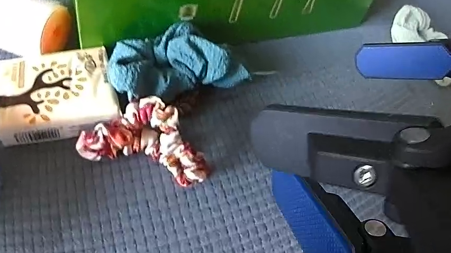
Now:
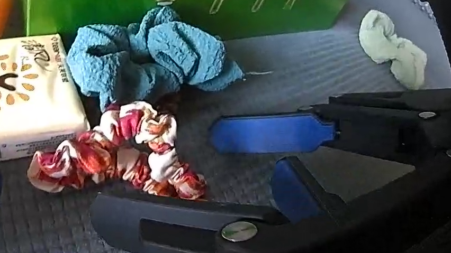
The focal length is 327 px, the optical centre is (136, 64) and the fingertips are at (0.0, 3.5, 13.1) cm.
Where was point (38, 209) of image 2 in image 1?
[83, 171]
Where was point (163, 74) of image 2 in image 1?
[178, 76]
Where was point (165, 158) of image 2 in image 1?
[170, 137]
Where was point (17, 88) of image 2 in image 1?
[71, 88]
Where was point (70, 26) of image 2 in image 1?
[112, 40]
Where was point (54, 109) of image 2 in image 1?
[96, 102]
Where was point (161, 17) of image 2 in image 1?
[180, 31]
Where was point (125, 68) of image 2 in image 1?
[147, 73]
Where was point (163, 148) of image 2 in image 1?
[169, 130]
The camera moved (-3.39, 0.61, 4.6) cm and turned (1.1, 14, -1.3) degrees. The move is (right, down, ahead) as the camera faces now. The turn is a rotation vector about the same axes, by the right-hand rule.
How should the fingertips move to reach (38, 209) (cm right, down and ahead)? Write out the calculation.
In image 1: (83, 171)
Lens distortion: too large to triangulate
Depth ≈ 11.5 cm
Right of the camera ≈ -3.8 cm
Down from the camera ≈ 5.7 cm
Offset = (right, down, depth) - fingertips = (-3.8, 5.7, 11.5) - (0.0, 3.5, 13.1) = (-3.8, 2.2, -1.6) cm
Would the fingertips close on that exact spot? maybe
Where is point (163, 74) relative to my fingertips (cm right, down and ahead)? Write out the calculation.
In image 1: (178, 76)
Lens distortion: small
With the camera's turn undone = (178, 76) rotated by (-1.1, -14, 1.3) degrees = (97, 82)
Disparity in x = 97 - 163 = -66 px
Pixels from centre = 97 - 136 = -39 px
Depth = (focal length * move right - pixels from centre * move ahead) / disparity = (327 * (-3.39) - (-39) * 4.6) / (-66) = (-1108.53 - (-179.4)) / (-66) = -929.13 / (-66) = 14.1 cm
Right of the camera = (x - centre x) * depth / focal length = (163 - 136) * 14.1 / 327 = 1.2 cm
Down from the camera = (y - centre y) * depth / focal length = (74 - 64) * 14.1 / 327 = 0.4 cm
Offset = (right, down, depth) - fingertips = (1.2, 0.4, 14.1) - (0.0, 3.5, 13.1) = (1.2, -3.1, 1.0) cm
Would the fingertips close on that exact spot? no
